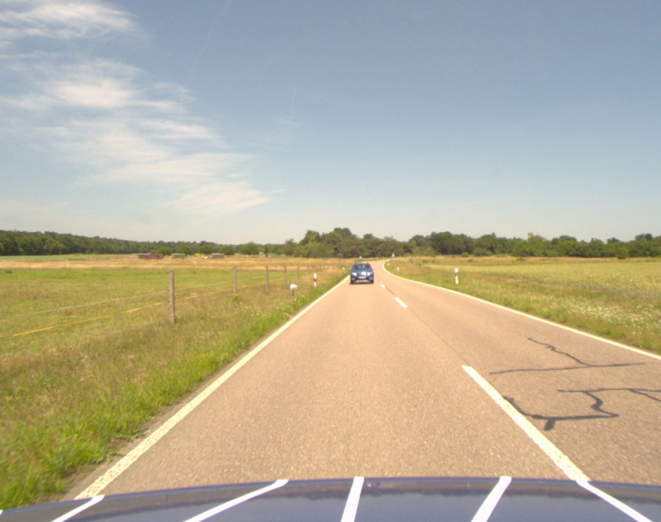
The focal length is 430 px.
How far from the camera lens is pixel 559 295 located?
59.9 feet

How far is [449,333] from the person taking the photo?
9.52 meters

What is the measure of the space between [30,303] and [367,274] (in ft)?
69.7

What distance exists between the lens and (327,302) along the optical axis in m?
18.1

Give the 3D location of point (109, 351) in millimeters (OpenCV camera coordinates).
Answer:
(-3726, 1547, 7683)

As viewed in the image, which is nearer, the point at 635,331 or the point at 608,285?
the point at 635,331

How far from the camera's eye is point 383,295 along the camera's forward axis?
20.9 m

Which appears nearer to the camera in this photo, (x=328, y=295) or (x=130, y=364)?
(x=130, y=364)

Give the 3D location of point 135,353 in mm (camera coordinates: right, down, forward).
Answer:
(-3400, 1638, 7909)

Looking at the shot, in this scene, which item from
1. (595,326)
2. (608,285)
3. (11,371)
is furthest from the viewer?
(608,285)

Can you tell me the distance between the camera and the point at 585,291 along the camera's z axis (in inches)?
781

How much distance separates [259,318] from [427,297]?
9.28 meters

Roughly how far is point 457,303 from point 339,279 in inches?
833

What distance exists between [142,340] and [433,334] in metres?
5.97

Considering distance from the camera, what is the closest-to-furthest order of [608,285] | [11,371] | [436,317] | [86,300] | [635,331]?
1. [11,371]
2. [635,331]
3. [436,317]
4. [86,300]
5. [608,285]

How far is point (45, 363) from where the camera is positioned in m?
7.62

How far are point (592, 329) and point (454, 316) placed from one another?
13.2ft

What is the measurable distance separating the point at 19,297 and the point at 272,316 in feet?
43.0

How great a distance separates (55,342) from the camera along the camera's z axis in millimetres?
9499

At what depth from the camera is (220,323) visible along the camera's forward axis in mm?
11159

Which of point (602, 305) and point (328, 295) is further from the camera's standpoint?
point (328, 295)

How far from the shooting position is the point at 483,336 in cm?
915

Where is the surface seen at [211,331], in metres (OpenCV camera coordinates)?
(-2.66, 1.63, 10.17)
